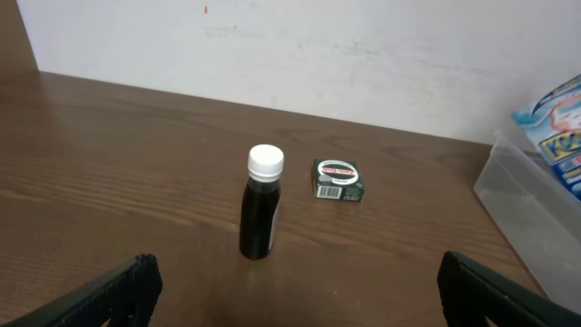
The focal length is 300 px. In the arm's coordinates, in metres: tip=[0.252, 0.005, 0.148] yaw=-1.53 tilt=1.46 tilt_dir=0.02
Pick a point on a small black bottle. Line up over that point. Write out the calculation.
Small black bottle: pixel (260, 200)
Spot straight below the gripper: below the image
Gap right in the image ≈ -0.012 m
Gap up in the image ≈ 0.139 m
Image right, in the arm's axes = (cos(yaw), sin(yaw)) = (cos(-1.53), sin(-1.53)) = (0.041, -0.999)
Image up, in the arm's axes = (-sin(yaw), cos(yaw)) = (0.999, 0.041)
Move = gap right × image right + gap up × image up = -0.012 × (0.041, -0.999) + 0.139 × (0.999, 0.041) = (0.138, 0.018) m
Target = tip + move = (0.252, 0.005) + (0.138, 0.018) = (0.390, 0.023) m
Distance to move = √(0.138² + 0.018²) = 0.139 m
Lined up before moving (within 0.02 m)? 0.139 ≥ 0.02, so no
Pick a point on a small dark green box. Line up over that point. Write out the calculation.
Small dark green box: pixel (338, 183)
Spot straight below the gripper: below the image
Gap right in the image ≈ 0.082 m
Gap up in the image ≈ 0.246 m
Image right, in the arm's axes = (cos(yaw), sin(yaw)) = (cos(-1.53), sin(-1.53)) = (0.041, -0.999)
Image up, in the arm's axes = (-sin(yaw), cos(yaw)) = (0.999, 0.041)
Move = gap right × image right + gap up × image up = 0.082 × (0.041, -0.999) + 0.246 × (0.999, 0.041) = (0.249, -0.072) m
Target = tip + move = (0.252, 0.005) + (0.249, -0.072) = (0.501, -0.067) m
Distance to move = √(0.249² + (-0.072)²) = 0.259 m
Lined up before moving (within 0.02 m)? 0.259 ≥ 0.02, so no
